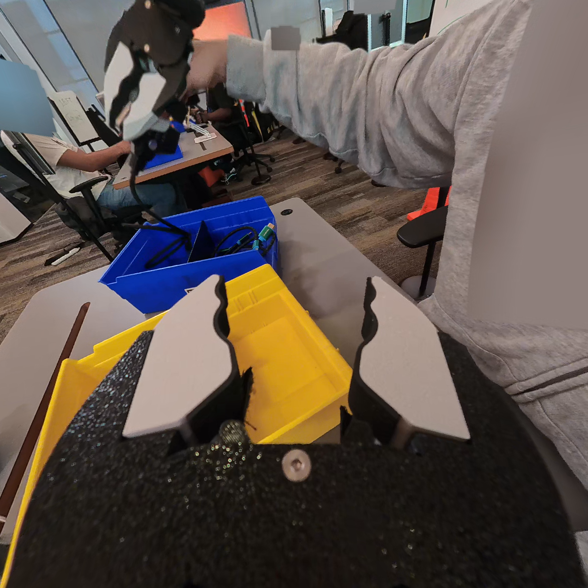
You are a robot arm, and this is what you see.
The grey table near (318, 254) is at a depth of 0.52 metres.
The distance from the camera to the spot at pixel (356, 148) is 0.38 metres.
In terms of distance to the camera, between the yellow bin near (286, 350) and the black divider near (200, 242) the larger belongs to the black divider.
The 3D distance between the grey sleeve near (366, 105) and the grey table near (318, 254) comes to 0.26 metres.
